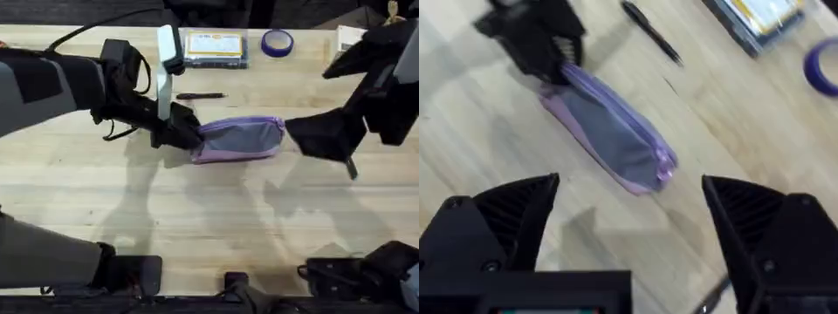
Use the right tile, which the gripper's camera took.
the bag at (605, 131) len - 18 centimetres
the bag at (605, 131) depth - 40 centimetres
